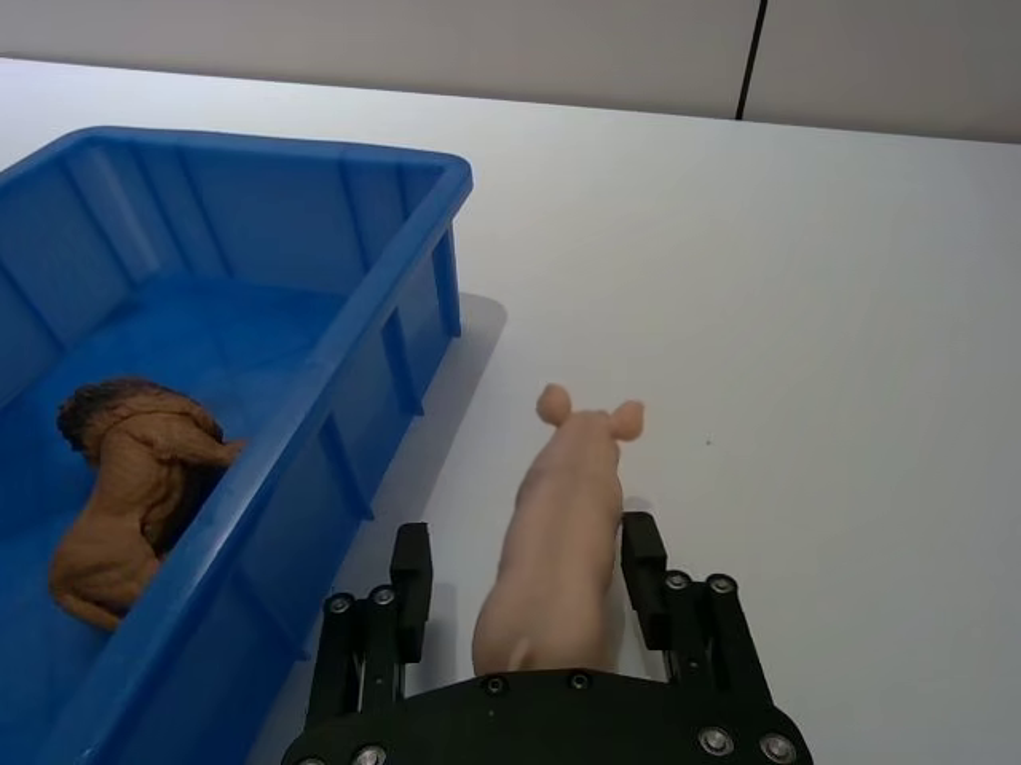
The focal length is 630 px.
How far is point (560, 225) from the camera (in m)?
0.33
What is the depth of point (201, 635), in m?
0.13
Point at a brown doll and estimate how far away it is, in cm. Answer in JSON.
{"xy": [136, 480], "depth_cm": 17.9}
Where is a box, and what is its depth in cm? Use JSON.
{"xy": [289, 152], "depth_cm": 24.6}
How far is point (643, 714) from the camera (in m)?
0.10
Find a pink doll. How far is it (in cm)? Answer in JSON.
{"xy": [562, 517], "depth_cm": 15.0}
